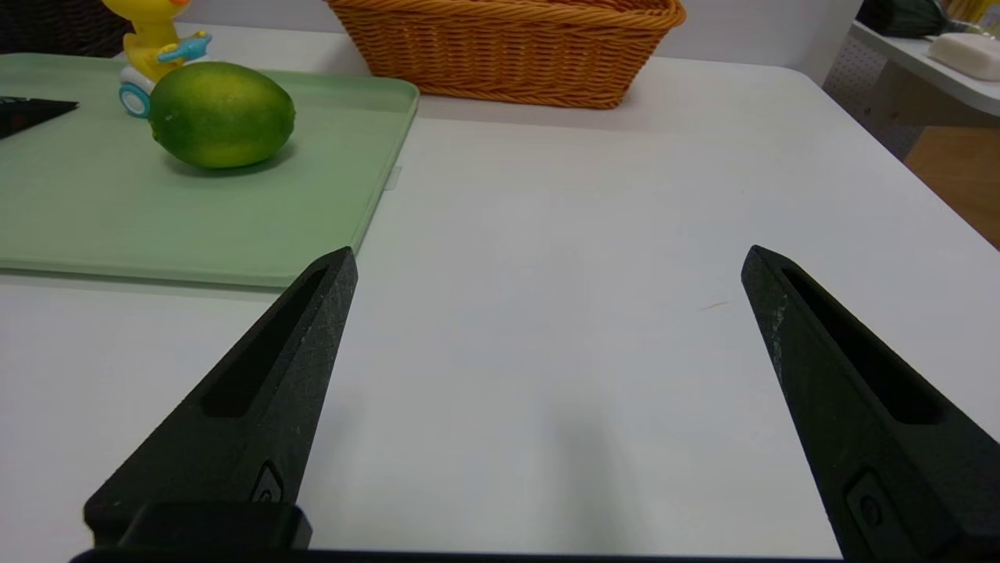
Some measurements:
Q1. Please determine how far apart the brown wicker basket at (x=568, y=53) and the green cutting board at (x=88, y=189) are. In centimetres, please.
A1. Around 34.9 centimetres, point to point.

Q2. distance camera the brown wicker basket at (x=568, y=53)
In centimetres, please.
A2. Estimated at 40.6 centimetres.

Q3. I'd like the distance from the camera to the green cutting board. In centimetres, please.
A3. It's 31.5 centimetres away.

